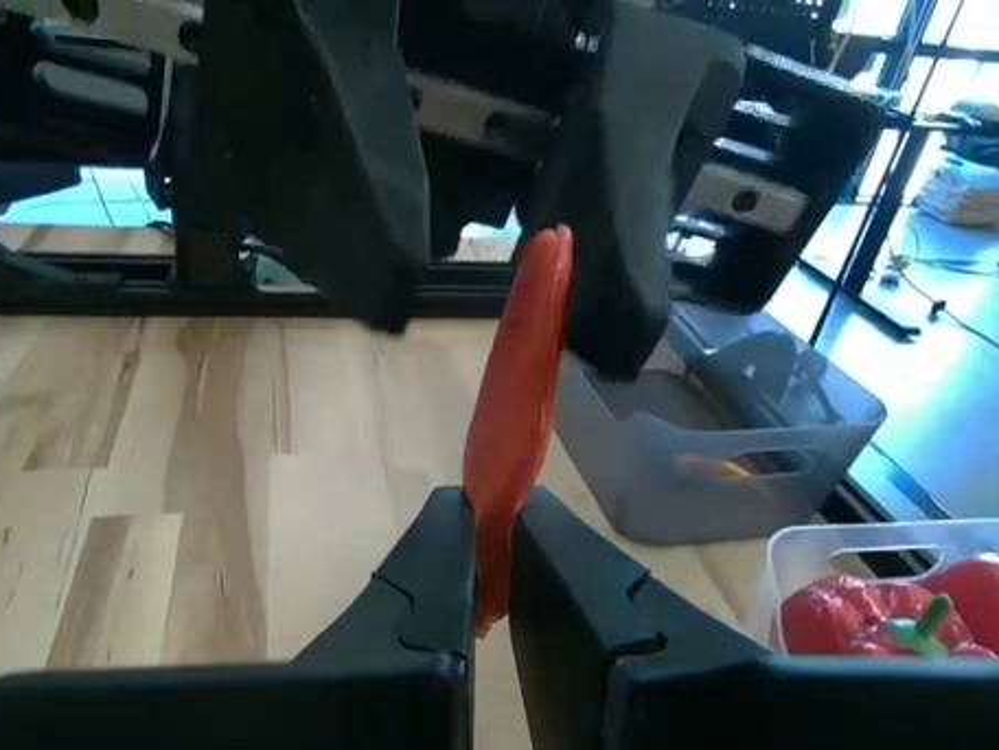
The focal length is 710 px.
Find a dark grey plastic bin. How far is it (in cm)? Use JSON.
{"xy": [741, 402], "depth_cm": 48.8}
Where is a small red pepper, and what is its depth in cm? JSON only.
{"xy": [848, 615], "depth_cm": 24.3}
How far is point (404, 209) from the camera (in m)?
0.082
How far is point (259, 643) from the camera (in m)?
0.305
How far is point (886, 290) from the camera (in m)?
3.223
